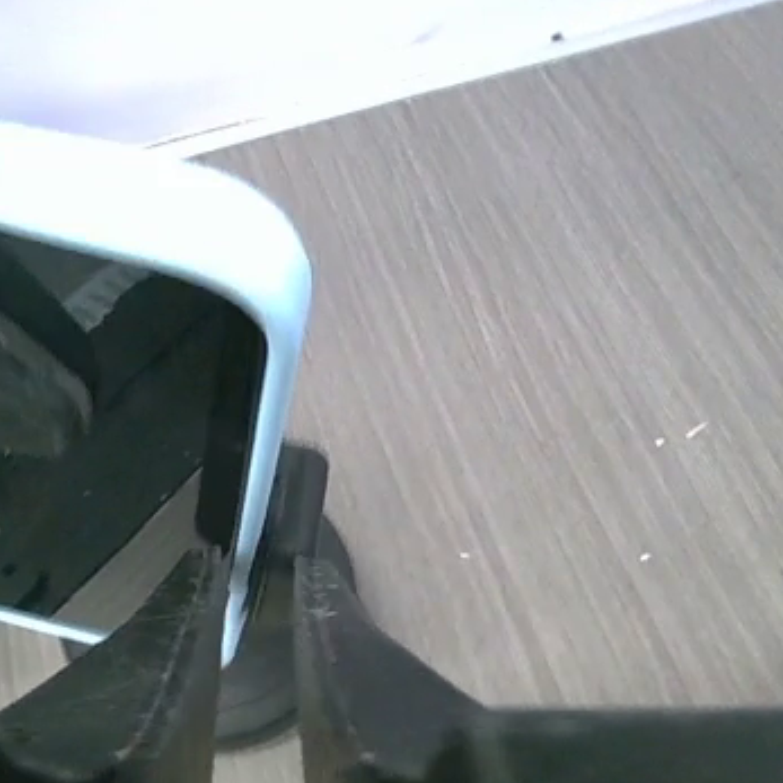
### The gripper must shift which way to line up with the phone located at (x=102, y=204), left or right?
Looks like left.

